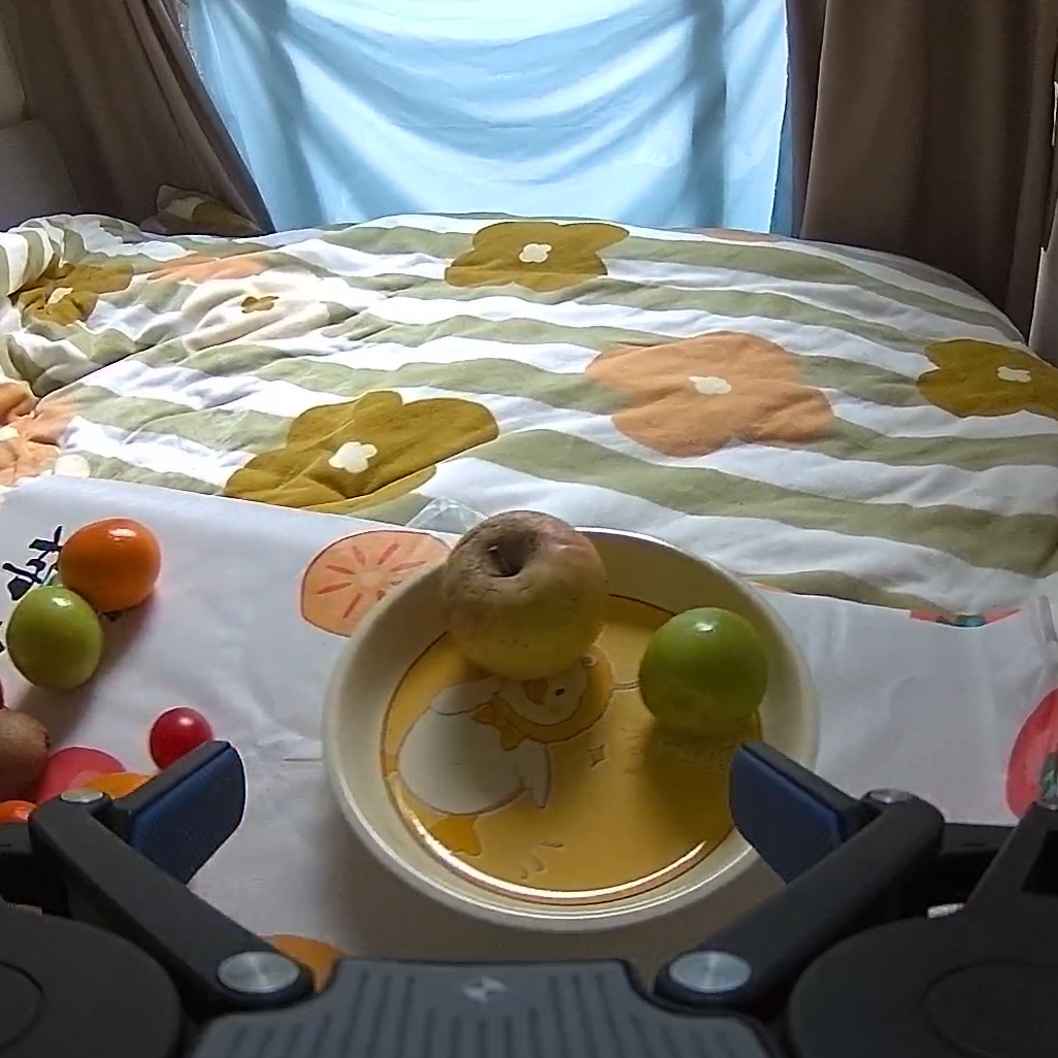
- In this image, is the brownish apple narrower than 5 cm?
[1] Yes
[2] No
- 2
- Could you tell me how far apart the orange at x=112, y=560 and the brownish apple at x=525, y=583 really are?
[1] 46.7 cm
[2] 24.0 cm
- 2
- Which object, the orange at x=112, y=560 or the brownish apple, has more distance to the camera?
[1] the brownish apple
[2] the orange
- 2
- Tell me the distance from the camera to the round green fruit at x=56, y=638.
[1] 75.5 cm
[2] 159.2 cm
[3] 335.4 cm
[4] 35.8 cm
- 4
